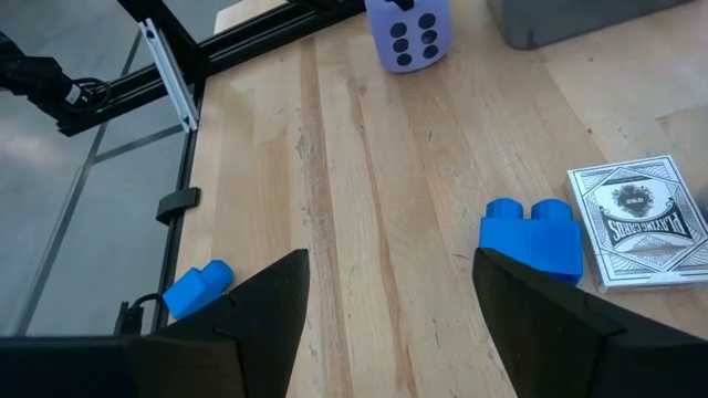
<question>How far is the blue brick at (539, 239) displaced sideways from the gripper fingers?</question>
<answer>right: 11.3 cm</answer>
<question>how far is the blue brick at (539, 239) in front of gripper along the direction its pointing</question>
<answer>~12.1 cm</answer>
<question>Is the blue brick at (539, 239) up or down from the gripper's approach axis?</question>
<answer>down</answer>
